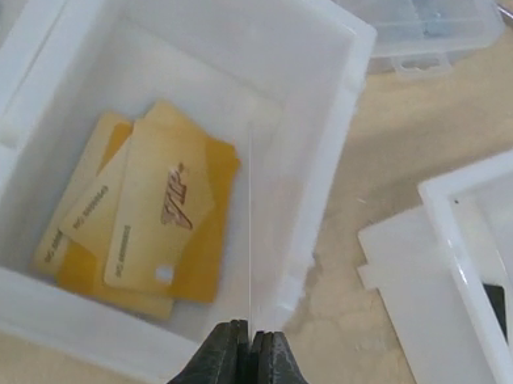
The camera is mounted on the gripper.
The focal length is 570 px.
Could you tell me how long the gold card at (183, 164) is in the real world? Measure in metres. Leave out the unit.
0.091
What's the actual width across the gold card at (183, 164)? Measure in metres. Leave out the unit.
0.053
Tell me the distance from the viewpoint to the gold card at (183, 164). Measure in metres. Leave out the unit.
0.285
